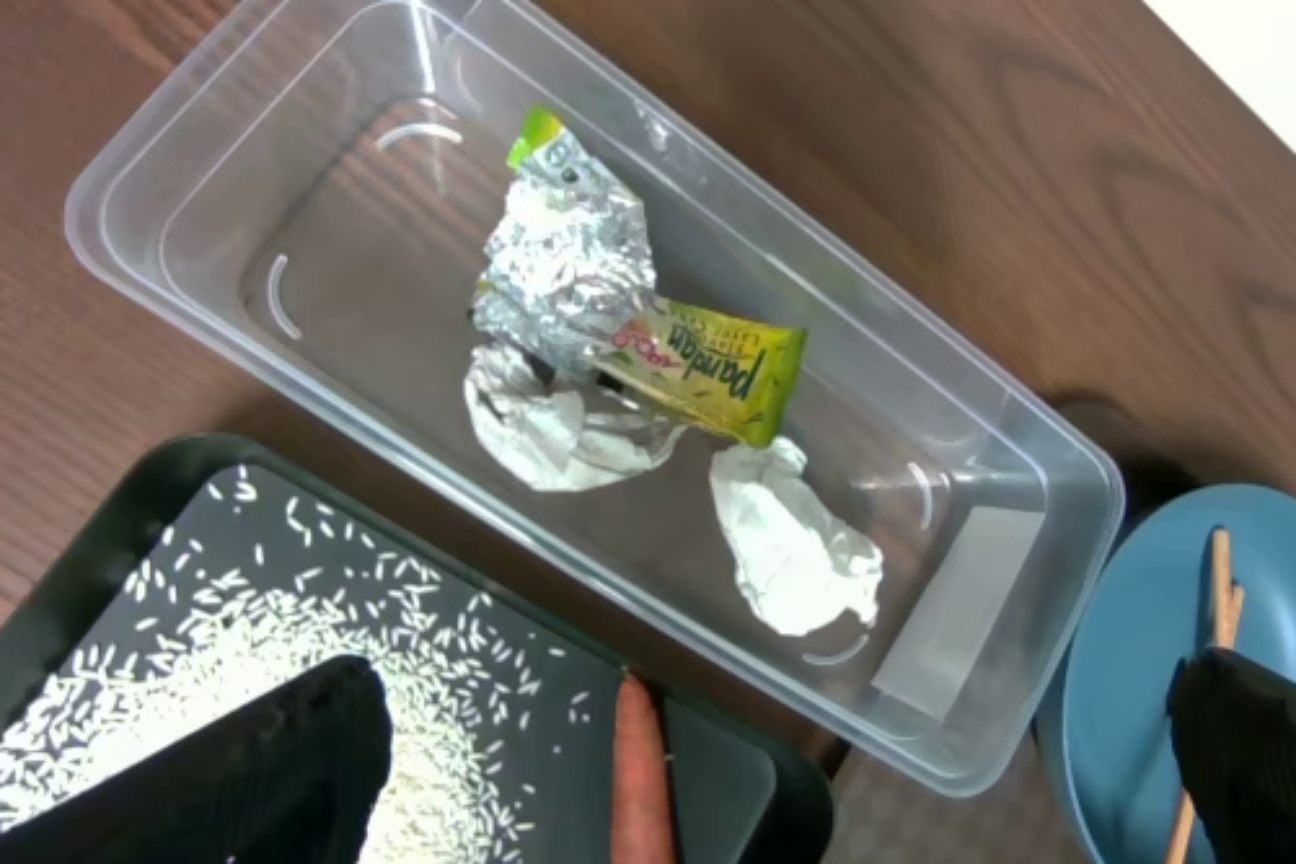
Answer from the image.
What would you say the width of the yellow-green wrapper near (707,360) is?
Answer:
6.8 centimeters
